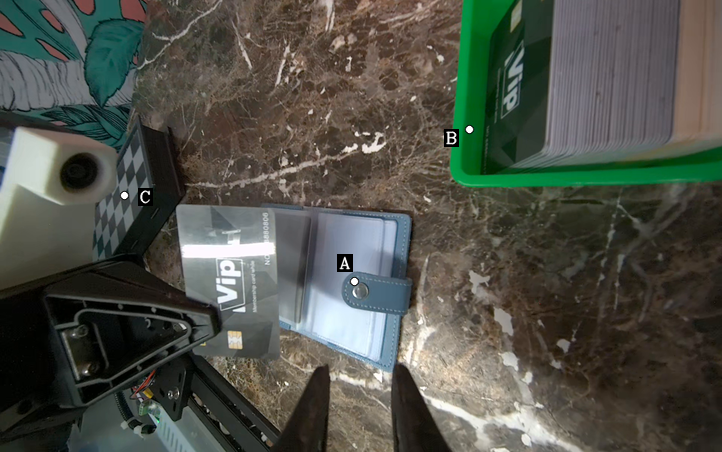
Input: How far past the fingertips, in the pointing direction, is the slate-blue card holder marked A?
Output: ~6.7 centimeters
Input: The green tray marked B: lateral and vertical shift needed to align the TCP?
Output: right 6.0 centimeters; up 7.4 centimeters
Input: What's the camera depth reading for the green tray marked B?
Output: ~13.2 centimeters
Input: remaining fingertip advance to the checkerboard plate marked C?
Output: ~29.4 centimeters
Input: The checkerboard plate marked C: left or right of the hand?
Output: left
